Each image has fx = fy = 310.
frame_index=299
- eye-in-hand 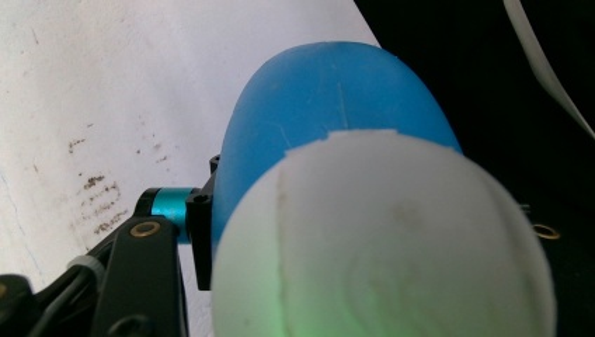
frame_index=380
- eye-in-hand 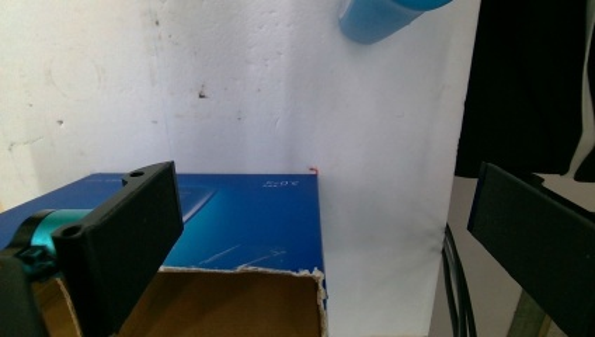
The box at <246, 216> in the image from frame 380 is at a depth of 227 millimetres.
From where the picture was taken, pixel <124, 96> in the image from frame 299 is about 234 millimetres away.
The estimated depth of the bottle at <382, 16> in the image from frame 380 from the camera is 164 millimetres.
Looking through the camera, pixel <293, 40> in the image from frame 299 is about 234 millimetres away.
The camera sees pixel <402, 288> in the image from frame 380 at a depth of 358 millimetres.
